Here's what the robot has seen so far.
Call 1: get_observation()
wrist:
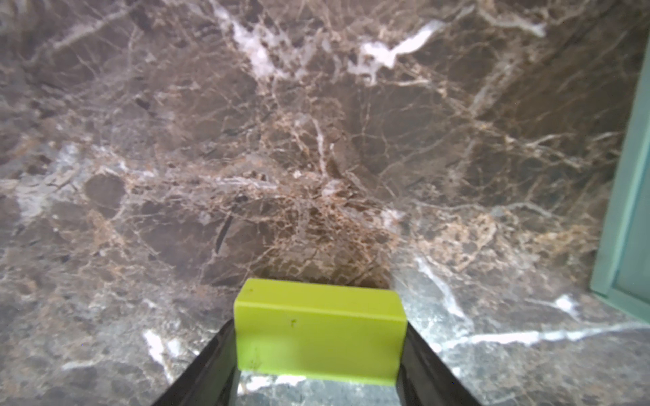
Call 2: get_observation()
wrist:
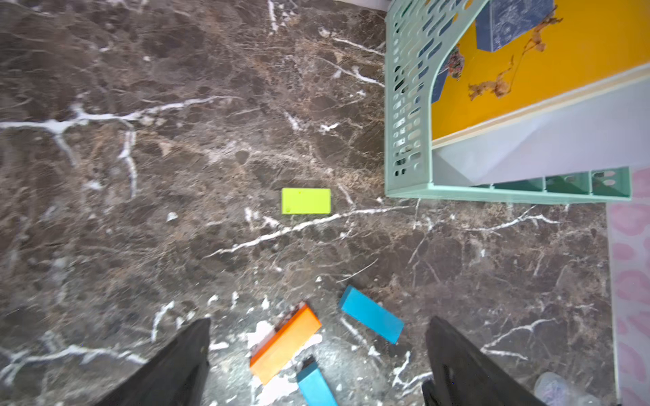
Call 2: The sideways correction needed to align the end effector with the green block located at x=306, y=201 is 1.5 cm to the left.
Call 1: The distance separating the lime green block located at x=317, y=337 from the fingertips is 1.6 cm.
